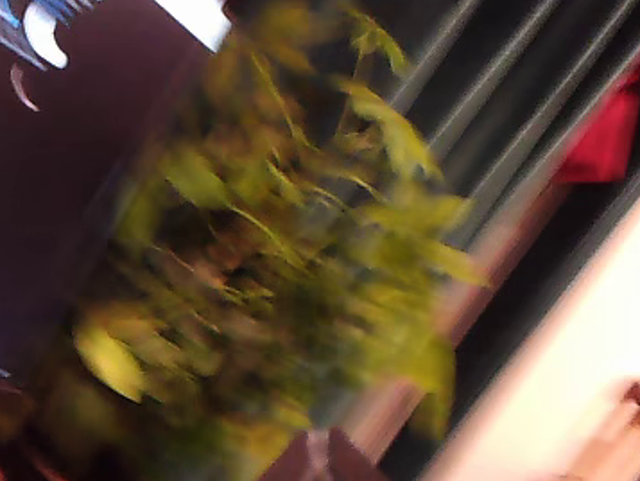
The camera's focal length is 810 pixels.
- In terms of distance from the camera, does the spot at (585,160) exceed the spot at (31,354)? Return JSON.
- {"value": true}
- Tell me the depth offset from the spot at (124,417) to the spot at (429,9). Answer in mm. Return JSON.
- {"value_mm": 361}
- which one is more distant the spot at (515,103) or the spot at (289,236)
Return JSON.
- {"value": "spot at (515,103)"}
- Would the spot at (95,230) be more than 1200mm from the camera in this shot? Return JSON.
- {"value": false}
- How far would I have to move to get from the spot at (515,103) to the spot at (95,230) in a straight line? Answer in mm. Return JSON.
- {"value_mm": 927}
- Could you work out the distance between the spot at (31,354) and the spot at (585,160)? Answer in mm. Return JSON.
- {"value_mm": 1365}
